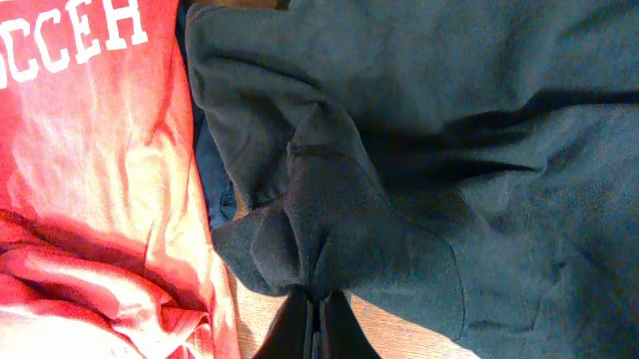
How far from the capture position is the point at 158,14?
25.0cm

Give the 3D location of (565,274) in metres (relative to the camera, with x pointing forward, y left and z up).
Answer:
(0.226, -0.173, -0.067)

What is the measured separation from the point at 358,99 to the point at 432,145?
6.4cm

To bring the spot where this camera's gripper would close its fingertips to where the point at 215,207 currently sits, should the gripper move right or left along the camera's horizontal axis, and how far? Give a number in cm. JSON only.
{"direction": "left", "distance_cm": 8.6}

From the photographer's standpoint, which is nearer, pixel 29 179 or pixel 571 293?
pixel 571 293

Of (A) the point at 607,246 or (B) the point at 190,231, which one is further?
(B) the point at 190,231

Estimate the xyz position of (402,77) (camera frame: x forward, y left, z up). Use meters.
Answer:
(0.234, -0.059, 0.074)

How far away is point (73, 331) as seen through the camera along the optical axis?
27.1 centimetres

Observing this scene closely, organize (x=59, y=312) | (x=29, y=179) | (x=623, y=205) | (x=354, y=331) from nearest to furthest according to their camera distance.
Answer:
(x=354, y=331) → (x=623, y=205) → (x=59, y=312) → (x=29, y=179)

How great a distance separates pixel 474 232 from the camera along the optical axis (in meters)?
0.214

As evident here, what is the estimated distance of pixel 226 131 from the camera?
0.242 m

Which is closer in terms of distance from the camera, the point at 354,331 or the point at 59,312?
the point at 354,331

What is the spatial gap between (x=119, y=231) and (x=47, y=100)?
133 millimetres

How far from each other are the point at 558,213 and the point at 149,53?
328 millimetres

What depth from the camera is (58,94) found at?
0.282 m

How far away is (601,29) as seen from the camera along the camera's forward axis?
0.211 m

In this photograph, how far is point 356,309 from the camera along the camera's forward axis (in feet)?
0.907

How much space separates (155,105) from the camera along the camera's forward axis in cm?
25.8

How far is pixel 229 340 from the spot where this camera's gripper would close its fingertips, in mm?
237

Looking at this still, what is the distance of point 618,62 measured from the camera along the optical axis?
0.692 feet

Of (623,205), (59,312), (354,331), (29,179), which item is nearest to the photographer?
(354,331)

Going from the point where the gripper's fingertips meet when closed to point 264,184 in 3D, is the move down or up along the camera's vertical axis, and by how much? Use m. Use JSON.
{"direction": "up", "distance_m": 0.030}

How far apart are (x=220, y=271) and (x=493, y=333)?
0.720 feet

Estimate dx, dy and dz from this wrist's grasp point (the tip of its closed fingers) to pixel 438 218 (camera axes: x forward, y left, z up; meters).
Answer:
(0.120, -0.079, 0.008)

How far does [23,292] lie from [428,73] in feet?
1.190

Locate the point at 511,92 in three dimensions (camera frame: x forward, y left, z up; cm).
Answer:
(22.3, -13.2, 6.1)

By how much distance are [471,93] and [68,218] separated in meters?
0.358
